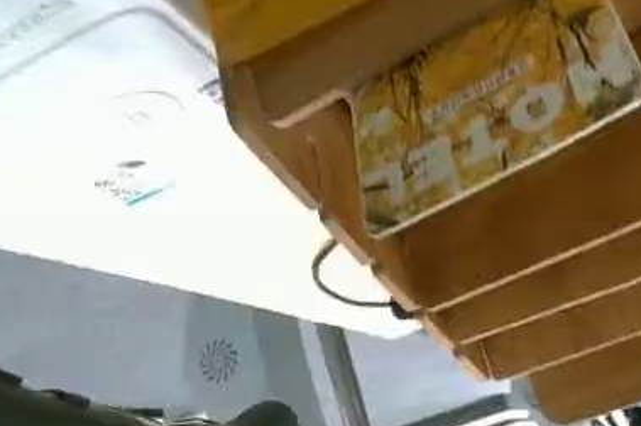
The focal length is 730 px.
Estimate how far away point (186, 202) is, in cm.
27.9
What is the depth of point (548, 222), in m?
0.205
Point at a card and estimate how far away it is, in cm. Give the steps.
Pixel: (498, 100)
Opposite edges: (357, 170), (623, 27)
Span in pixels = √((623 - 357)² + (170 - 27)²) = 302 px
Actual span ≈ 5.5 cm
Depth = focal length · actual span / span in pixels = 730 · 5.5 / 302 = 13.3 cm
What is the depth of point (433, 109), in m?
0.141
